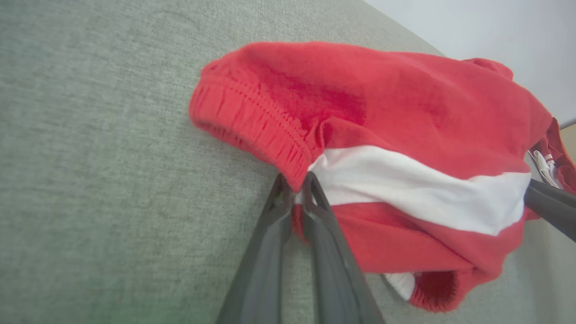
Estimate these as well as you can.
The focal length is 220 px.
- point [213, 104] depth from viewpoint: 3 in
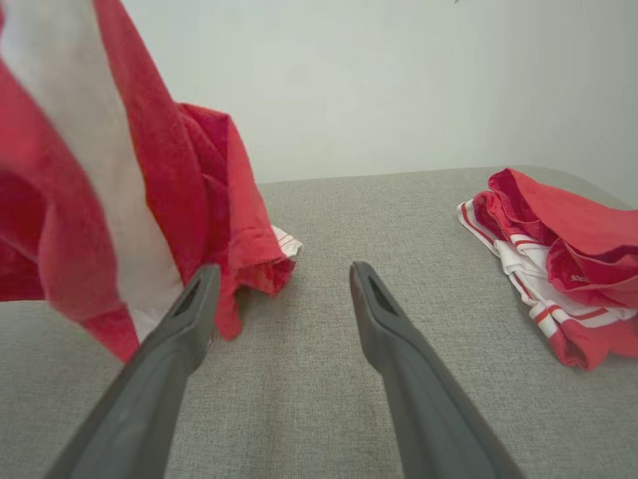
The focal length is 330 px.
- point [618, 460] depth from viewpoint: 6 in
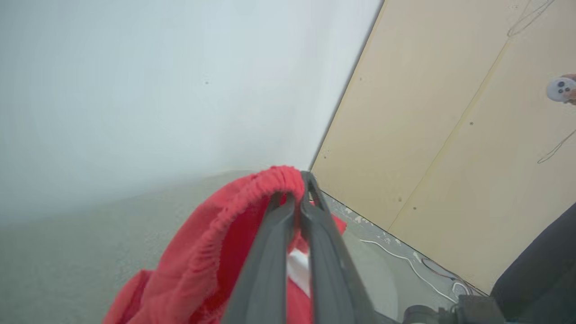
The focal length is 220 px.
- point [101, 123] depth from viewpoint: 17 in
